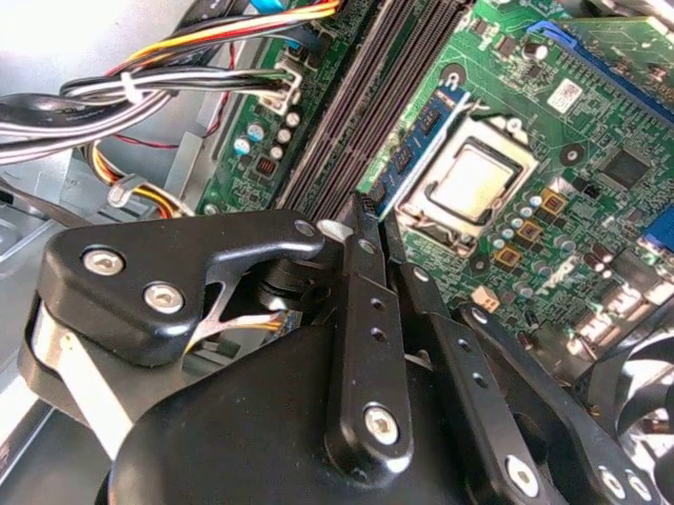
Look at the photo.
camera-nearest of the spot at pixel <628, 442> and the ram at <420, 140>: The ram at <420, 140>
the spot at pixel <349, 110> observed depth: 196mm
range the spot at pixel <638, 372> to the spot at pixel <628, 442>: 33mm
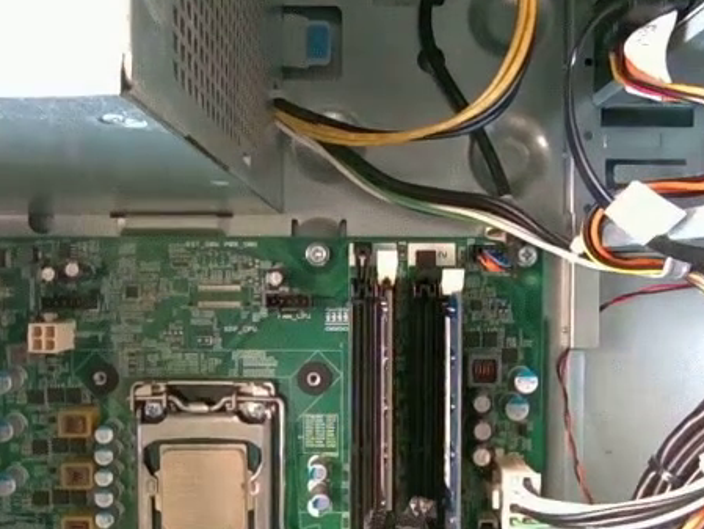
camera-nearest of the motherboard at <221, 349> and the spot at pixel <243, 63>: The spot at pixel <243, 63>
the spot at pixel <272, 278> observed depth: 209mm
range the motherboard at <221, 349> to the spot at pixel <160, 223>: 50mm
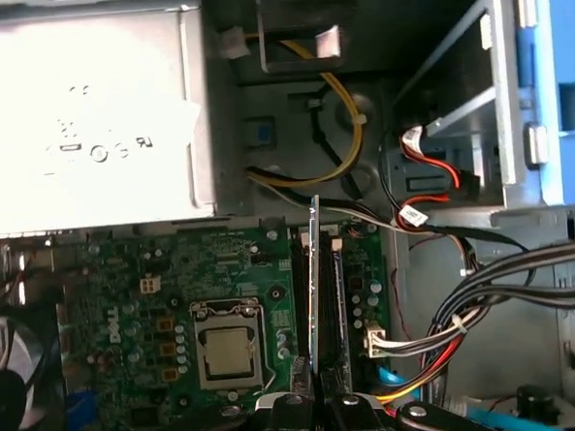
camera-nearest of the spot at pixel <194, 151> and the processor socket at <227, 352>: The spot at pixel <194, 151>
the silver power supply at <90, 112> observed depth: 142mm
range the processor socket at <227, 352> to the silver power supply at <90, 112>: 195mm
